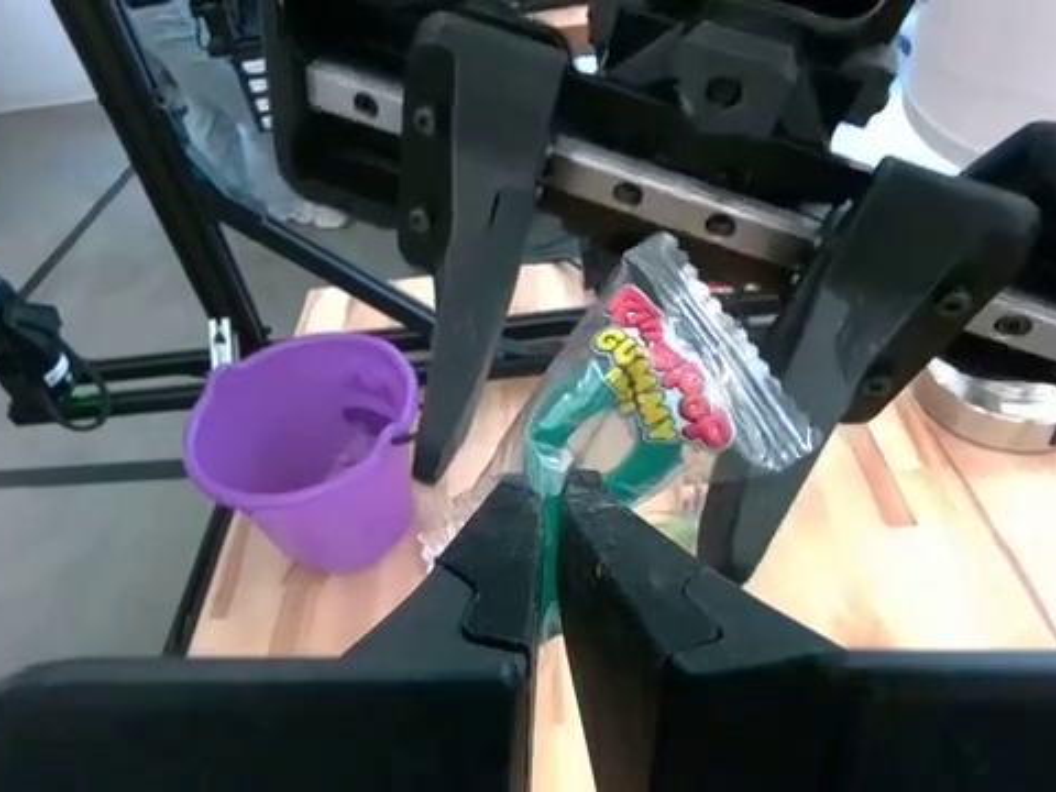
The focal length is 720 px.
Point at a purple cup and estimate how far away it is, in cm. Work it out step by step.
Position in the image: (315, 443)
Endpoints: (301, 337), (301, 564)
Span in pixels = 564 - 337 = 227 px
Real span ≈ 17.6 cm
Distance from the camera = focal length · real span / span in pixels = 720 · 17.6 / 227 = 55.8 cm
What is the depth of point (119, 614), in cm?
158.8
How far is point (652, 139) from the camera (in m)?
0.144
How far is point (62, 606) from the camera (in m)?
1.627
